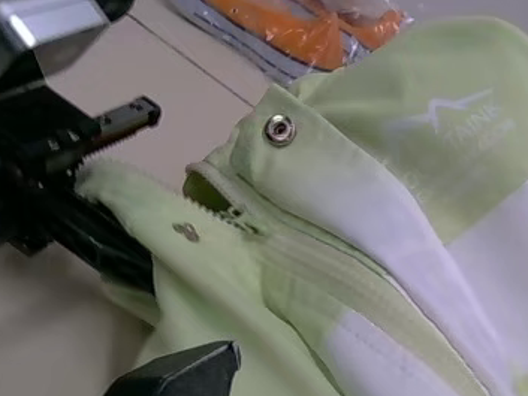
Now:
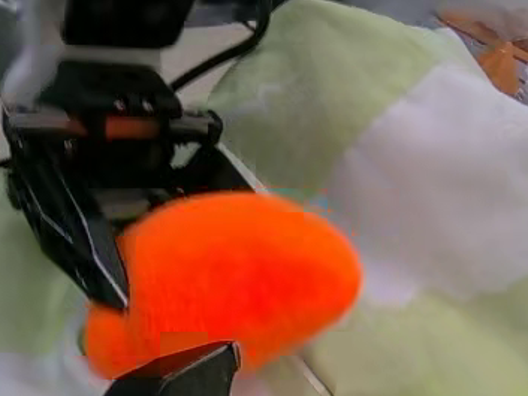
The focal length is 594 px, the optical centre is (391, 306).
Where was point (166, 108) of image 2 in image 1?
moved
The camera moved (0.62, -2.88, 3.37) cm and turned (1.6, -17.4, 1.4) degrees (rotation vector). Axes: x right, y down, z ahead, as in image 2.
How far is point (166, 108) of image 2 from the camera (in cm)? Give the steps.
Same point in image 1: it moved, so can't triangulate
Depth by eye ≈ 22.2 cm
